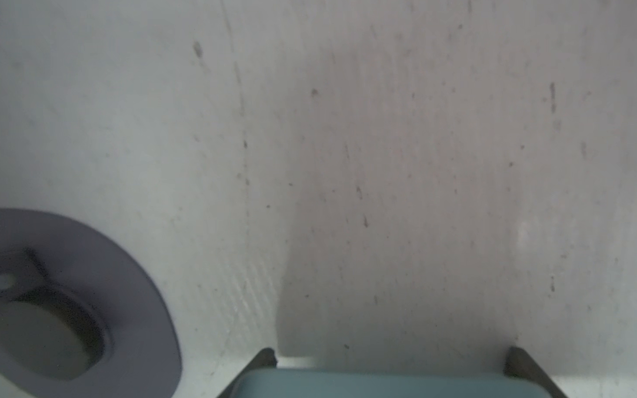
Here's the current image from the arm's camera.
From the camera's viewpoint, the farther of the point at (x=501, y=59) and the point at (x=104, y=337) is the point at (x=104, y=337).
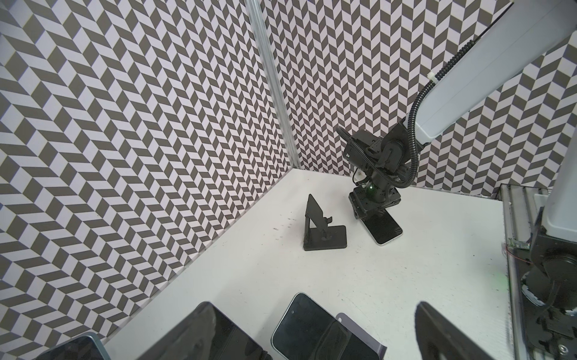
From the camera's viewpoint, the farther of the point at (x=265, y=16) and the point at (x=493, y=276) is the point at (x=265, y=16).
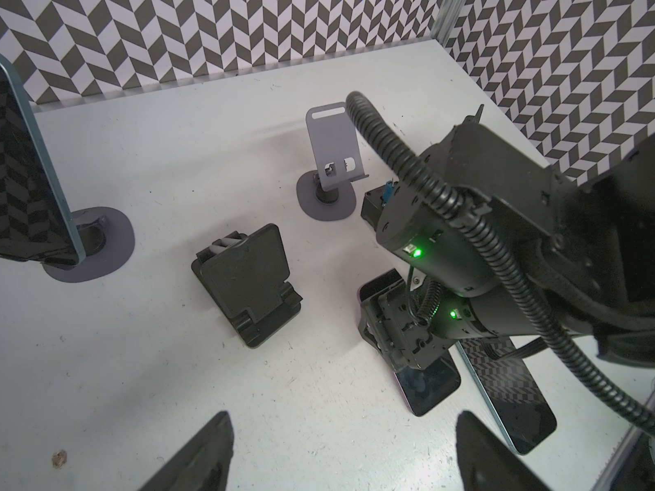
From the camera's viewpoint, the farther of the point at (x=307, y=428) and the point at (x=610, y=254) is the point at (x=307, y=428).
